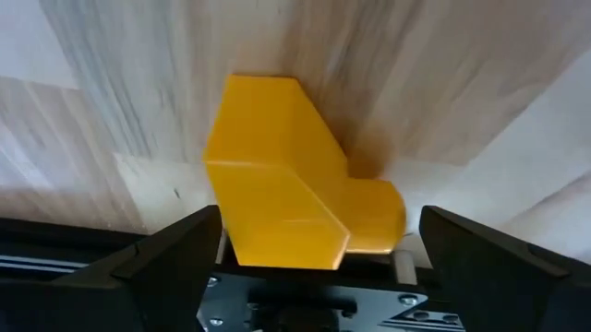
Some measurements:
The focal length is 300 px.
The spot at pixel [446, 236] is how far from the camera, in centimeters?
~9.1 cm
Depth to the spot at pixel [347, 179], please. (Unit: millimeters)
~101 mm
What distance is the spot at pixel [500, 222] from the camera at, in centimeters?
~14.6 cm
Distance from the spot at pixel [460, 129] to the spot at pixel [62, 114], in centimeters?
~13.3 cm
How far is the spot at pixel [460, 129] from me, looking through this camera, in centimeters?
~9.7 cm
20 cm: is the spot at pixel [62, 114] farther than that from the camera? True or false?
false
